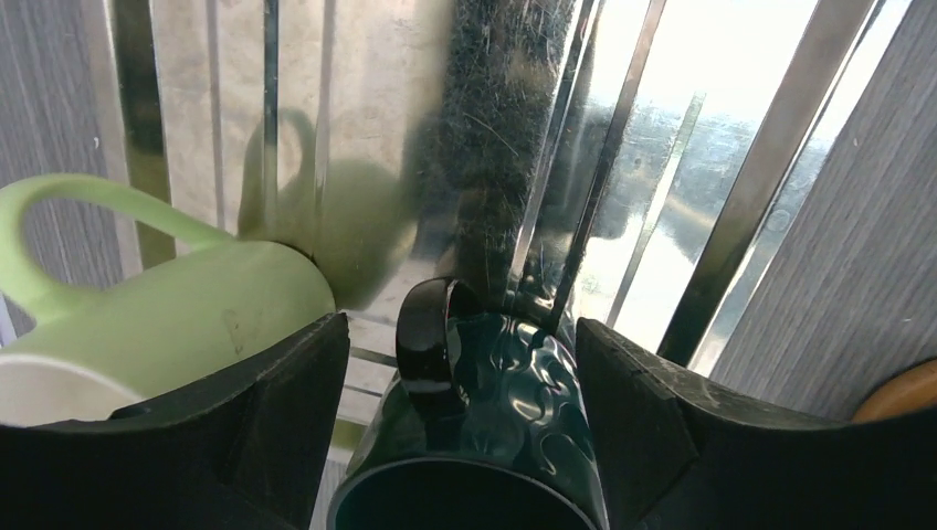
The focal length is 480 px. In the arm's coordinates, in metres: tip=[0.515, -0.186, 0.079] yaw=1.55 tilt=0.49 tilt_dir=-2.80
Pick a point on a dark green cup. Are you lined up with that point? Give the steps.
Dark green cup: at (473, 458)
Where the gripper would land: (460, 325)
Gap right in the image ≈ 0.009 m
Gap up in the image ≈ -0.023 m
Image right, in the arm's axes = (cos(yaw), sin(yaw)) = (cos(1.55), sin(1.55)) = (0.021, 1.000)
Image up, in the arm's axes = (-sin(yaw), cos(yaw)) = (-1.000, 0.021)
Move = gap right × image right + gap up × image up = 0.009 × (0.021, 1.000) + (-0.023) × (-1.000, 0.021) = (0.023, 0.009) m
New position = tip + move = (0.515, -0.186) + (0.023, 0.009) = (0.538, -0.177) m
Length of the move = √(0.023² + 0.009²) = 0.025 m
Lined up (within 0.02 m)? 0.025 ≥ 0.02, so no
